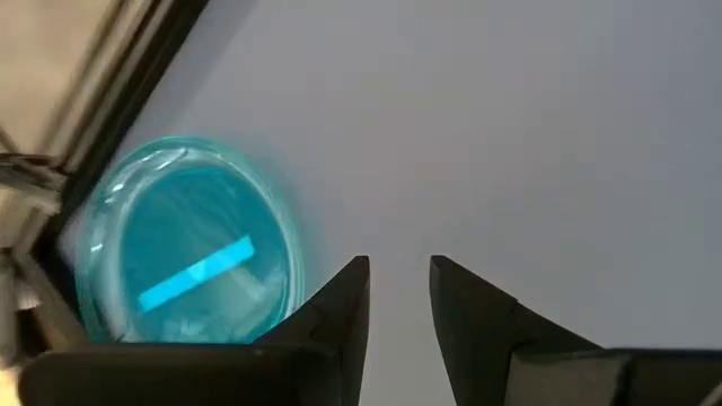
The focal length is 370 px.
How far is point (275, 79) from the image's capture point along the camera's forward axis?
20.6 centimetres

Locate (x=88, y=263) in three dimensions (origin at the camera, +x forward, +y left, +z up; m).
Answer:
(0.254, 0.194, -0.039)

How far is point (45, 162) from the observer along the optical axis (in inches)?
9.82

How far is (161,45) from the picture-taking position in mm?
219

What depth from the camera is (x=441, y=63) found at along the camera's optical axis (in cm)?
17.6

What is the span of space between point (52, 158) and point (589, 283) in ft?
1.09

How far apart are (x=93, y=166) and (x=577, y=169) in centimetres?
28.9

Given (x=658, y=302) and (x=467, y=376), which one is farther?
(x=658, y=302)

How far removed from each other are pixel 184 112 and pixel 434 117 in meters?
0.16

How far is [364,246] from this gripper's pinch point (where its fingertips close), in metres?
0.08

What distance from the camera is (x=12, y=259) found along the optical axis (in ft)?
0.86

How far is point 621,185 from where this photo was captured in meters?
0.15

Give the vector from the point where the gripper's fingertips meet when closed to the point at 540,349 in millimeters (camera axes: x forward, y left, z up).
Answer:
(-54, -17, -3)

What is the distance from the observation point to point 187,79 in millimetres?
226

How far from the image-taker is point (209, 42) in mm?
220

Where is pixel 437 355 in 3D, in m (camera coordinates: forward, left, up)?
(0.182, -0.036, -0.074)

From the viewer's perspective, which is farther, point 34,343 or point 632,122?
point 34,343

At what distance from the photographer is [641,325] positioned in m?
0.15

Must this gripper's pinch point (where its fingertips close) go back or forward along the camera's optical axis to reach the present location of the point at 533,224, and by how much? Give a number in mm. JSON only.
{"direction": "forward", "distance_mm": 55}

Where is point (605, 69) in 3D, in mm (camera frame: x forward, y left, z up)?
(153, -102, 59)

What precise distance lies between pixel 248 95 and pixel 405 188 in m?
0.11

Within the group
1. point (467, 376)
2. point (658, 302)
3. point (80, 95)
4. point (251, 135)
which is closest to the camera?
point (467, 376)

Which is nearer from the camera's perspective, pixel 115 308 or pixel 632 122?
pixel 632 122

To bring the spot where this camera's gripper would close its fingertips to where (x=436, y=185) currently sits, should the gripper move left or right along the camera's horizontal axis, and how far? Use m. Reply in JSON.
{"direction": "right", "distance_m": 0.025}

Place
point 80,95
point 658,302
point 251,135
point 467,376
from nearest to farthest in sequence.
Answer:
point 467,376, point 658,302, point 251,135, point 80,95

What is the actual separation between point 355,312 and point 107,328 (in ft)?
0.83
